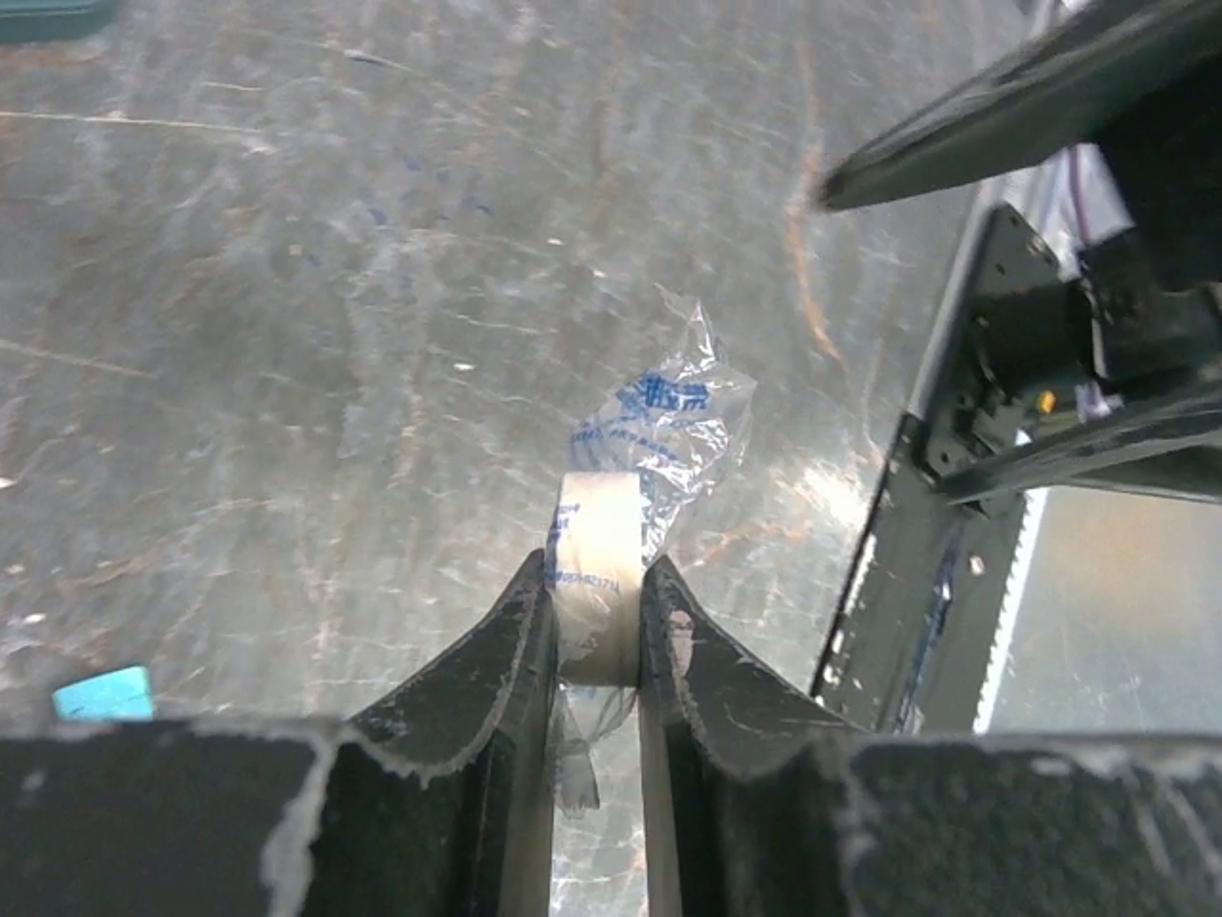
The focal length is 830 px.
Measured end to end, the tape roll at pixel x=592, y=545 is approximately 3.2 centimetres.
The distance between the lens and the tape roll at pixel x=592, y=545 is 12.2 centimetres.
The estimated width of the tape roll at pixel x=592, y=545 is 1.4 centimetres.
